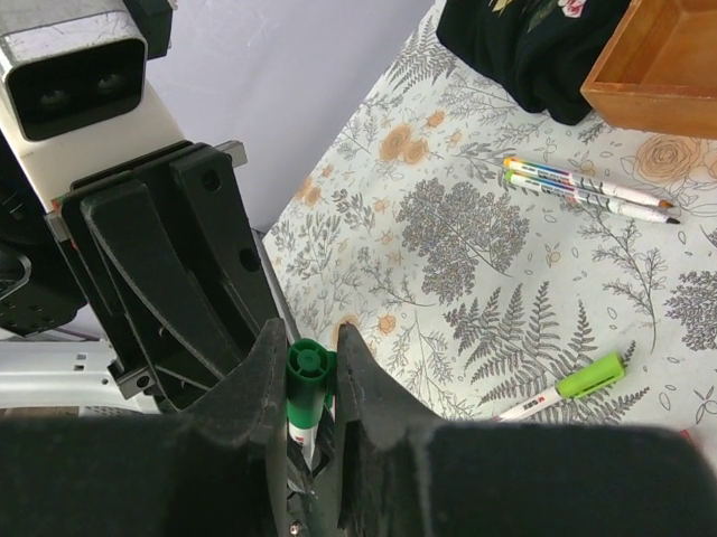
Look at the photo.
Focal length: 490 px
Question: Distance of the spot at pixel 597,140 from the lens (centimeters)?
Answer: 37 centimeters.

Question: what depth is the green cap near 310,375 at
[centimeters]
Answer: 12 centimeters.

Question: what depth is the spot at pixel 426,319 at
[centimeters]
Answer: 43 centimeters.

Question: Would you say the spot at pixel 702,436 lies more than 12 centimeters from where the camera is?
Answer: Yes.

